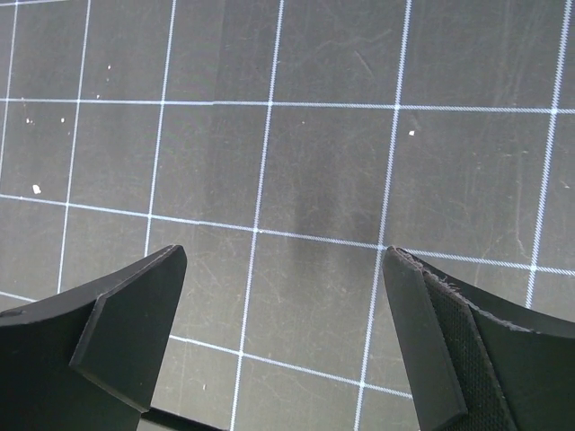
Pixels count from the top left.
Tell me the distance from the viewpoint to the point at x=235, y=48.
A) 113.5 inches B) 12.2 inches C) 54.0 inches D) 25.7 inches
B) 12.2 inches
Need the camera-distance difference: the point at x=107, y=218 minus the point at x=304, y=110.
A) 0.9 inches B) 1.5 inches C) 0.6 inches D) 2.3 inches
D) 2.3 inches
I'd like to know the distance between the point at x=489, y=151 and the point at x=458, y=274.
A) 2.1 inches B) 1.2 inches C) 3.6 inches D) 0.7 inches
C) 3.6 inches
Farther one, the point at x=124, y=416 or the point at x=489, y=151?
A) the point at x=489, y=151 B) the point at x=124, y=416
A) the point at x=489, y=151
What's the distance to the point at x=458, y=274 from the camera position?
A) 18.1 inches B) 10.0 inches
B) 10.0 inches
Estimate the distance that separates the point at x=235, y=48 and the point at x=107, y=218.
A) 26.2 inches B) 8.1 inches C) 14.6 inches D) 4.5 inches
B) 8.1 inches
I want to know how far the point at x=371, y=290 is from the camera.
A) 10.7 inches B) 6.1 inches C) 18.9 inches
A) 10.7 inches
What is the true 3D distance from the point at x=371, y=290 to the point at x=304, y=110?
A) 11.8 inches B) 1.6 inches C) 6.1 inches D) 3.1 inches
C) 6.1 inches
